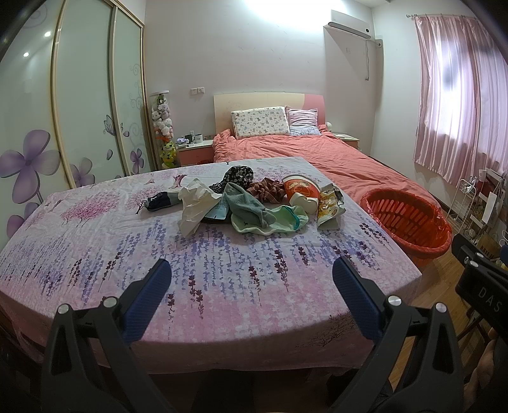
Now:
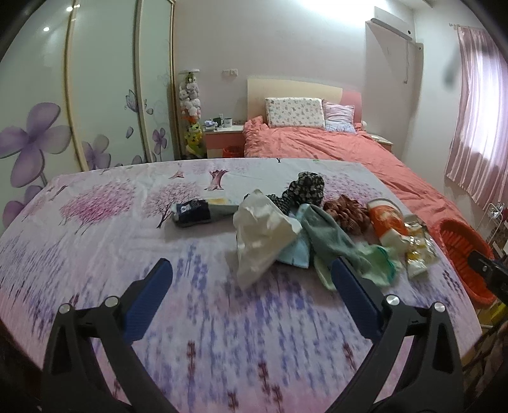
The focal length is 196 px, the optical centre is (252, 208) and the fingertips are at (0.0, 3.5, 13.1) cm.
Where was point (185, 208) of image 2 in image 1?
[153, 198]
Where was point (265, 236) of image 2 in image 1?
[195, 201]
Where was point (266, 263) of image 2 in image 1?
[197, 218]
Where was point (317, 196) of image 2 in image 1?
[242, 180]
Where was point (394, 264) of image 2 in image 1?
[299, 217]
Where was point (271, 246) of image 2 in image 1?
[200, 207]
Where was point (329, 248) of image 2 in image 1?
[238, 206]
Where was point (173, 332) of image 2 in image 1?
[141, 265]
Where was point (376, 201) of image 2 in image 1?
[289, 177]
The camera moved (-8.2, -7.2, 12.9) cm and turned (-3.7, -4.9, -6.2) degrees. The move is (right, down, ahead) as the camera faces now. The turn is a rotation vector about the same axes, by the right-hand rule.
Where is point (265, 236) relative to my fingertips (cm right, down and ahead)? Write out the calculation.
In image 1: (195, 201)
Lens distortion: small
Without the rotation = (195, 201) rotated by (3.7, 4.9, 6.2) degrees = (214, 183)
Shift in y = 183 - 236 = -53 px
Pixels from centre = 183 - 208 = -25 px
Depth = (focal length * move down - pixels from centre * move ahead) / shift = (196 * (-7.2) - (-25) * 12.9) / (-53) = (-1411.2 - (-322.5)) / (-53) = -1088.7 / (-53) = 20.5 cm
Right of the camera = (x - centre x) * depth / focal length = (265 - 252) * 20.5 / 196 = 1.4 cm
Down from the camera = (y - centre y) * depth / focal length = (236 - 208) * 20.5 / 196 = 2.9 cm
From the fingertips = (right, down, depth) - fingertips = (1.4, 2.9, 20.5) - (0.0, 3.5, 13.1) = (1.4, -0.6, 7.4) cm
Would closing now pinch that exact spot? no
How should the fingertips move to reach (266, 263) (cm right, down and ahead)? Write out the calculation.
In image 1: (197, 218)
Lens distortion: small
Without the rotation = (197, 218) rotated by (3.7, 4.9, 6.2) degrees = (215, 200)
Shift in y = 200 - 263 = -63 px
Pixels from centre = 200 - 208 = -8 px
Depth = (focal length * move down - pixels from centre * move ahead) / shift = (196 * (-7.2) - (-8) * 12.9) / (-63) = (-1411.2 - (-103.2)) / (-63) = -1308 / (-63) = 20.8 cm
Right of the camera ≈ 1.5 cm
Down from the camera ≈ 6.1 cm
From the fingertips = (right, down, depth) - fingertips = (1.5, 6.1, 20.8) - (0.0, 3.5, 13.1) = (1.5, 2.6, 7.7) cm
Would closing now pinch that exact spot? no
